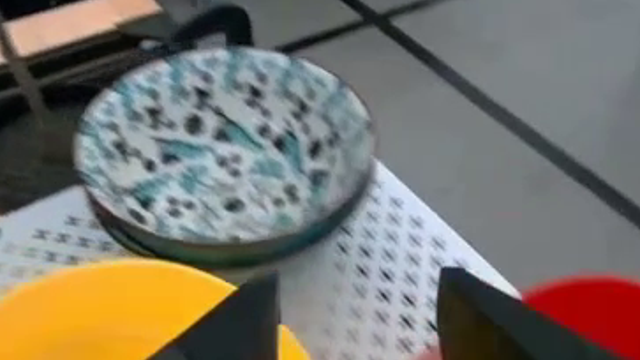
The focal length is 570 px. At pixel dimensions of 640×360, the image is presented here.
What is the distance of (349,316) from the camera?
0.25 metres

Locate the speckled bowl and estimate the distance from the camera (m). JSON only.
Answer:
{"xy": [223, 147], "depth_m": 0.283}

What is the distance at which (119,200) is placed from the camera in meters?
0.23

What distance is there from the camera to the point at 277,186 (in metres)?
0.27

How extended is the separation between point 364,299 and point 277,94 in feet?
0.34

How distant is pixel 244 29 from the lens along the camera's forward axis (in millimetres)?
628

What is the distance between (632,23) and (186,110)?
2431 millimetres

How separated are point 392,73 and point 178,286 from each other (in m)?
1.92

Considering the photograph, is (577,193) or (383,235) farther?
(577,193)

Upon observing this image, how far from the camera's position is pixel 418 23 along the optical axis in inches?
88.91

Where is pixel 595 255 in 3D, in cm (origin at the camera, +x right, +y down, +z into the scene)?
(70.4, 19.3, 147.9)

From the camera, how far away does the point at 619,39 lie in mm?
2184

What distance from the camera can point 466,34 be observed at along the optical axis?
2.21 meters

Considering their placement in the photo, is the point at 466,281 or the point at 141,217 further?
the point at 141,217

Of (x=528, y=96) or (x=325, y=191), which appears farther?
(x=528, y=96)

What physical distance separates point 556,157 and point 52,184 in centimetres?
162.4

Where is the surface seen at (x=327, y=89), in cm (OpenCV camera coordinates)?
(0.3, -4.1, 26.2)

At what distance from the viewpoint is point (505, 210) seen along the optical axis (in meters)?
1.58

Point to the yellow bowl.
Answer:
[67, 348]

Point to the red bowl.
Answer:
[632, 348]
